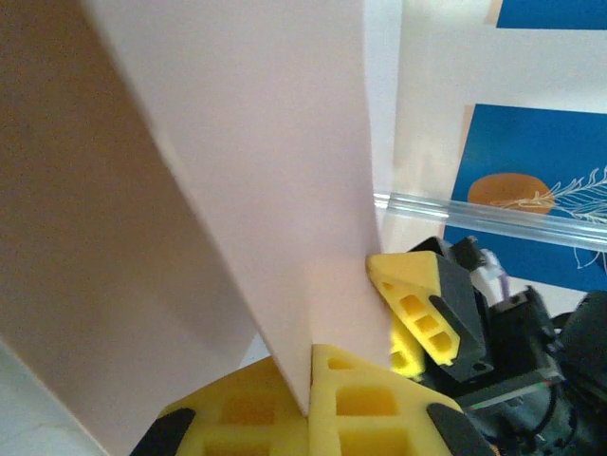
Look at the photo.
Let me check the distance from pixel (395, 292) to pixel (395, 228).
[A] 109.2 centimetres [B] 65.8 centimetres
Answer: [B]
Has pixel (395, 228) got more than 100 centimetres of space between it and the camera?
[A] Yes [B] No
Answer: [B]
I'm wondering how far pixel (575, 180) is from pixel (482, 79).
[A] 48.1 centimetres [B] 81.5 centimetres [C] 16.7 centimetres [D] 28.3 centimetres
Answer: [D]
